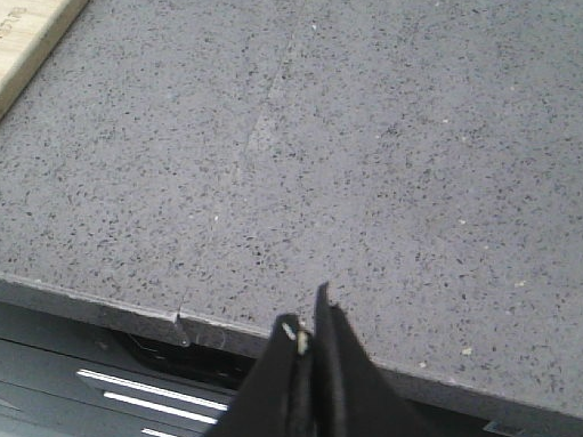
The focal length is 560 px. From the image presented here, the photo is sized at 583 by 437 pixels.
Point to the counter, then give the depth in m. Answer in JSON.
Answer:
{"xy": [442, 147], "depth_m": 0.335}

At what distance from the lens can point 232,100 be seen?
358 millimetres

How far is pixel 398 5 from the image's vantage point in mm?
407

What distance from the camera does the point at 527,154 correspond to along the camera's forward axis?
0.331 meters

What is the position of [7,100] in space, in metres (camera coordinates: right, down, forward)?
(-0.178, -0.074, 0.356)

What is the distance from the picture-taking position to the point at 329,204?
0.314 metres

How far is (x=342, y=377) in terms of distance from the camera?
0.086 m

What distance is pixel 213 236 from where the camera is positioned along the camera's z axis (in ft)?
1.003

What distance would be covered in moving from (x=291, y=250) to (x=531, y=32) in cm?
24.0

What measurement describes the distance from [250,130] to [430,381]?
0.583 feet

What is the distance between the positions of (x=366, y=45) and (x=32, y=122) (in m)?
0.224

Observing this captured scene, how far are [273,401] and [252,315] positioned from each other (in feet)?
0.662

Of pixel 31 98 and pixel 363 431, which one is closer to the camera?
pixel 363 431

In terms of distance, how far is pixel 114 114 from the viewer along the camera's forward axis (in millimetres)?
356

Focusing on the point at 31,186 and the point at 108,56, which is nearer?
the point at 31,186

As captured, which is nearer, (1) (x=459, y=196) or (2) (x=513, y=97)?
(1) (x=459, y=196)

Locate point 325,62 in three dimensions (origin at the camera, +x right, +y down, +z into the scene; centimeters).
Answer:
(2.3, -10.5, 37.5)

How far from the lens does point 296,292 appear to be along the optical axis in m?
0.286
